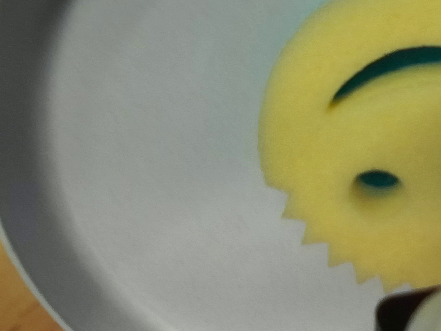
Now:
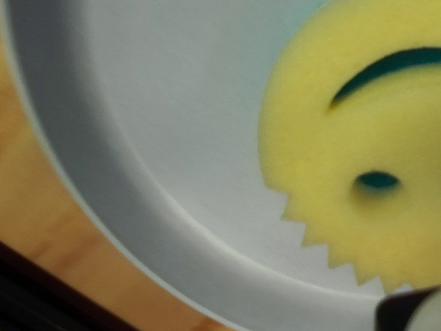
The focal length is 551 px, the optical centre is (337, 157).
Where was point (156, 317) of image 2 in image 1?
out of view
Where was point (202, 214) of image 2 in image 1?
[158, 305]
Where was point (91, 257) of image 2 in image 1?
out of view
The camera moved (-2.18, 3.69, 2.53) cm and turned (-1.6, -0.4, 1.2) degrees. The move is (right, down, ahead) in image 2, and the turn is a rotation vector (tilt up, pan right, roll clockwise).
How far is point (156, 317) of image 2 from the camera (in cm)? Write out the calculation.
In image 1: out of view, so can't triangulate
Estimated depth ≈ 24.7 cm
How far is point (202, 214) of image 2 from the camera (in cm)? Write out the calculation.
In image 1: (158, 305)
Lens distortion: small
Without the rotation = (158, 305) rotated by (1.6, 0.4, -1.2) degrees = (166, 292)
Disparity in y = 292 − 214 = 78 px
Pixels from centre = 292 − 157 = 135 px
Depth = (focal length × move down − pixels from centre × move ahead) / disparity = (551 × 3.69 − 135 × 2.53) / 78 = (2033.19 − 341.55) / 78 = 1691.64 / 78 = 21.7 cm
